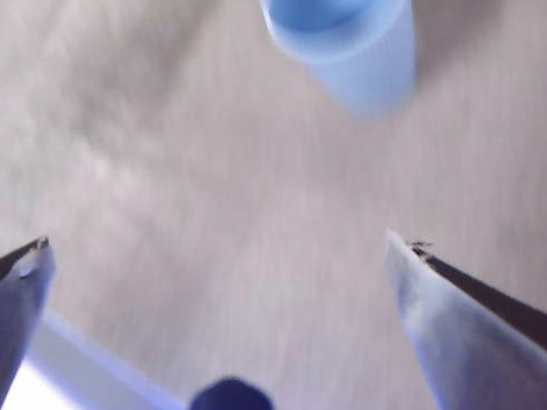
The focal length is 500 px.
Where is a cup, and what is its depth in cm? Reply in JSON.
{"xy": [337, 5], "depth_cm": 34.2}
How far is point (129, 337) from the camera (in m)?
0.395
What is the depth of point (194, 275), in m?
0.388
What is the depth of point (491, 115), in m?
0.326
